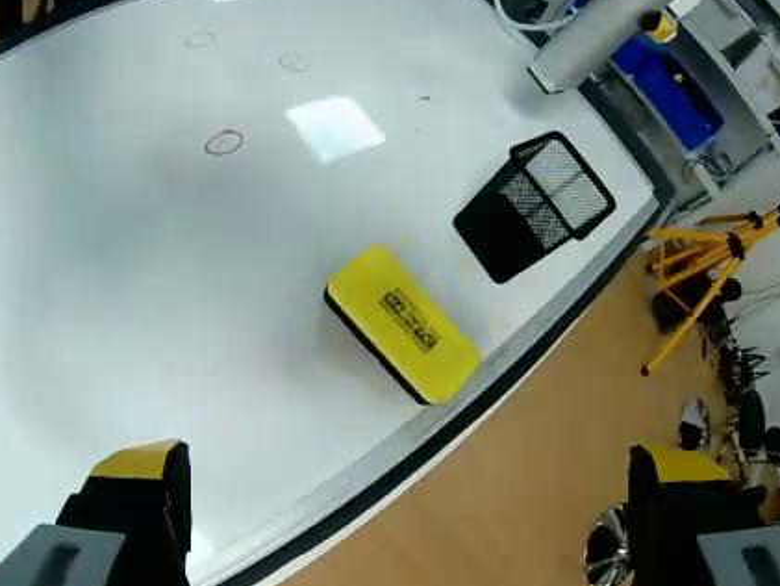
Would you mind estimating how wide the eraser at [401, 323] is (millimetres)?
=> about 53 mm
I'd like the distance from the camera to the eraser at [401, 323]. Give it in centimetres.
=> about 25.1 cm
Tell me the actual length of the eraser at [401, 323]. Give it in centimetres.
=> about 11.1 cm
